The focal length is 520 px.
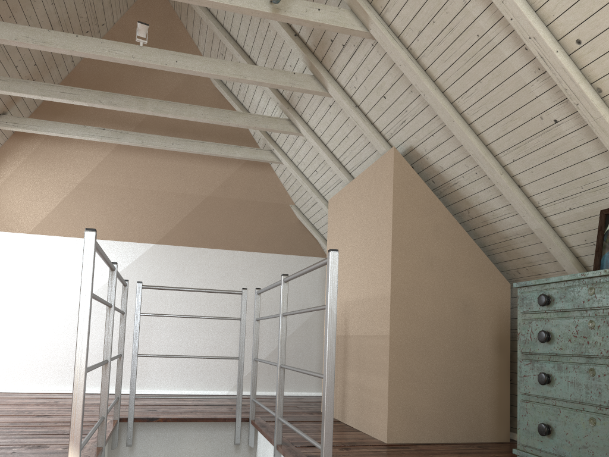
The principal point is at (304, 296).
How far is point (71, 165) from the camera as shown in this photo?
4.09 metres

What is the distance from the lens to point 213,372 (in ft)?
15.2

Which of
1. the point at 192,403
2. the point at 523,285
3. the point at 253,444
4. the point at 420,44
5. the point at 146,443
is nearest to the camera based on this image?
the point at 523,285

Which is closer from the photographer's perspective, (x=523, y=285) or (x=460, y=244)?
(x=523, y=285)

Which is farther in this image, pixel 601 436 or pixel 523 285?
pixel 523 285

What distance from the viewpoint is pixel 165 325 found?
4542 mm

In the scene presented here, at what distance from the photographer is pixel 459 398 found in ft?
9.04

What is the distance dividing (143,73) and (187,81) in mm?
312

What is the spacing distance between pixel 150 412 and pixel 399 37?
2.60 m

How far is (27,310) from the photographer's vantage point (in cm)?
427

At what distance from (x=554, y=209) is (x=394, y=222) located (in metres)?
0.76

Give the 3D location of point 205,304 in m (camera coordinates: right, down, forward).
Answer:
(-0.88, 0.07, 4.64)

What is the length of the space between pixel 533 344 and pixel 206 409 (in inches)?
91.9

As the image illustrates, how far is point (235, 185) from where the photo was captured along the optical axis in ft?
14.5

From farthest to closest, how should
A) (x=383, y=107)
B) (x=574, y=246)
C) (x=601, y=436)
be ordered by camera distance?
1. (x=383, y=107)
2. (x=574, y=246)
3. (x=601, y=436)

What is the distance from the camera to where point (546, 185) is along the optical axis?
225cm

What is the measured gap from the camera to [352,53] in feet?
8.46

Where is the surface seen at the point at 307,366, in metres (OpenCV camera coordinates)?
(0.02, 0.65, 4.84)

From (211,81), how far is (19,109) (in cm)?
136

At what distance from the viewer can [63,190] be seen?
4182mm

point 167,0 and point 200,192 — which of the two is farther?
point 200,192

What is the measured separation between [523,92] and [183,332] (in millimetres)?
3383

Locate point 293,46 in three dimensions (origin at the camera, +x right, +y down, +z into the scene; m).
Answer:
(-0.06, -1.35, 2.84)
